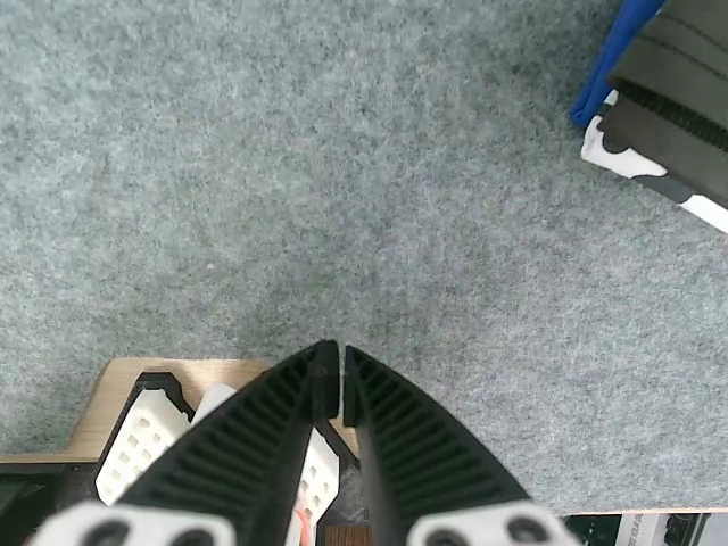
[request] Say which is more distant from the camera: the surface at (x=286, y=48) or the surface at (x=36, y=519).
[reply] surface at (x=36, y=519)
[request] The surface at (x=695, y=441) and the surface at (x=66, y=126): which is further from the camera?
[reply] surface at (x=695, y=441)
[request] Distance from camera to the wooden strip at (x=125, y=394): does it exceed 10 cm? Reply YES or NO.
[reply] YES
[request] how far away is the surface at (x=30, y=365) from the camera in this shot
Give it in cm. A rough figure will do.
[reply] 23
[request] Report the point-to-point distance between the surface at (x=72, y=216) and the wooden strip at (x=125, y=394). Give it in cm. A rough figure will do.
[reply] 9
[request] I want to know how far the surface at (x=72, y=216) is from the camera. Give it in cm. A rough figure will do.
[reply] 20
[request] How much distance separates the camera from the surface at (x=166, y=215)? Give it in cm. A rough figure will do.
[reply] 20
